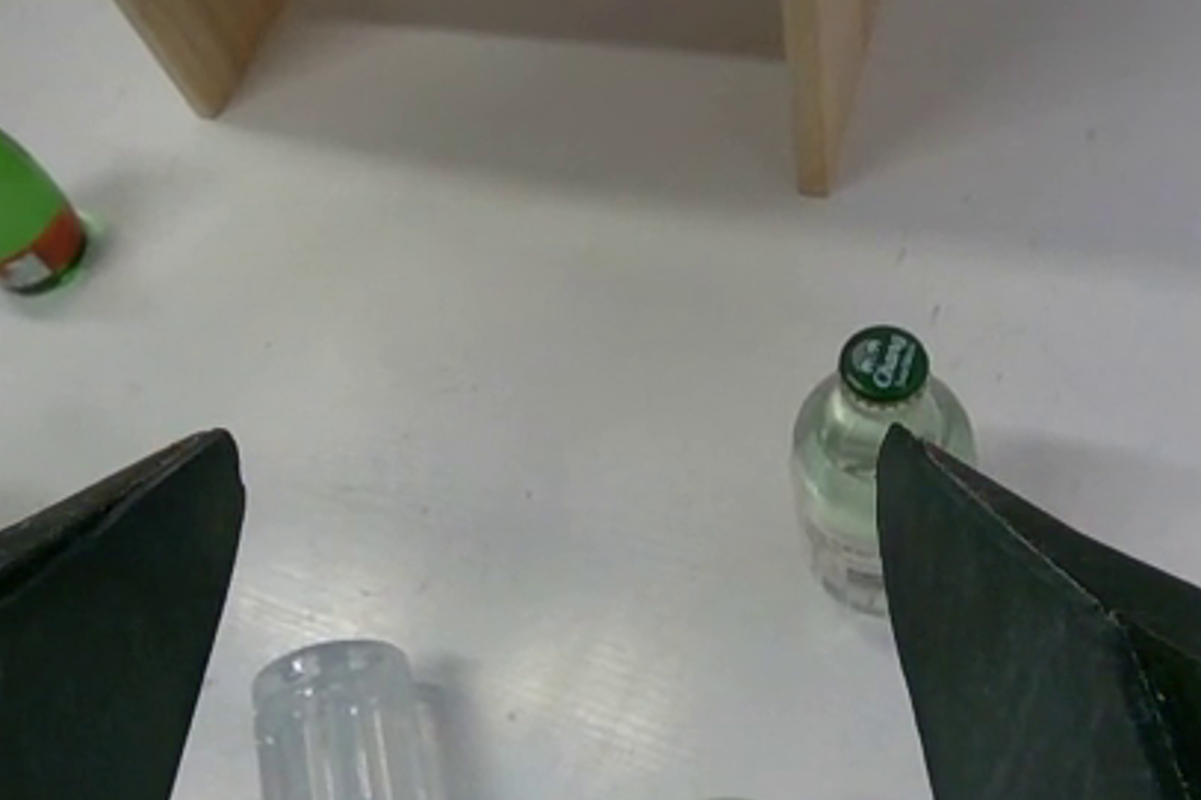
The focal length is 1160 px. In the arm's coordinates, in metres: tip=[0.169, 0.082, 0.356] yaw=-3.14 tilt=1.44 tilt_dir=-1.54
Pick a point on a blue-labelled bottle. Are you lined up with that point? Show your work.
Blue-labelled bottle: pixel (349, 766)
Spot straight below the gripper: (752, 790)
Gap right in the picture ~ -0.160 m
Gap up in the picture ~ 0.024 m
Picture right, in the arm's axes = (cos(yaw), sin(yaw)) = (cos(-3.14), sin(-3.14)) = (-1.000, -0.002)
Picture up, in the arm's axes = (-sin(yaw), cos(yaw)) = (0.002, -1.000)
Move = gap right * picture right + gap up * picture up = -0.160 * (-1.000, -0.002) + 0.024 * (0.002, -1.000) = (0.160, -0.024) m
Goal = tip + move = (0.169, 0.082) + (0.160, -0.024) = (0.329, 0.058) m
Length of the move = sqrt(0.160**2 + (-0.024)**2) = 0.162 m
Lined up (within 0.02 m)? 0.162 >= 0.02, so no
